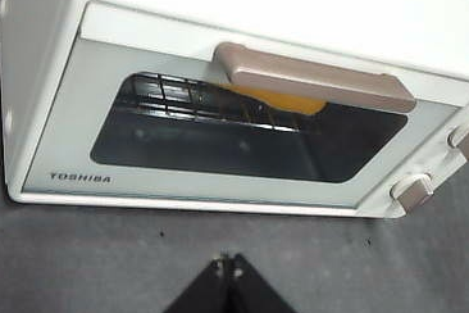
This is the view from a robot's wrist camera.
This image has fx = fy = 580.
The lateral correction needed for the beige handle is to the right.
The approach-axis offset between the TCP and the beige handle is 21.1 cm.
